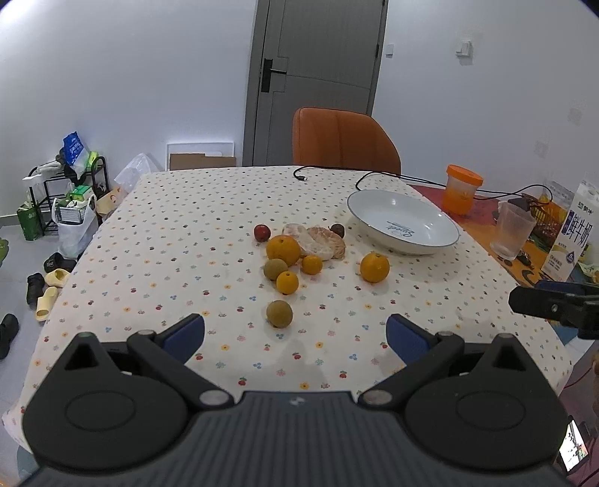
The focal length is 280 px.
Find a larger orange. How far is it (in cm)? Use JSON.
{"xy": [283, 250], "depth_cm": 33.6}
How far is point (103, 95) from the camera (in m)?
1.269
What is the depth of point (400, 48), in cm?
132.2
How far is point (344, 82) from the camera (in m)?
1.626
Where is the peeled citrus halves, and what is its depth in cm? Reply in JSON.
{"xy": [318, 239], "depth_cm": 39.5}
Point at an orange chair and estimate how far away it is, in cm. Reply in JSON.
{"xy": [342, 141], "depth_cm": 89.1}
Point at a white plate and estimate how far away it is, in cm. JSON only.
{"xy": [403, 221], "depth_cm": 49.9}
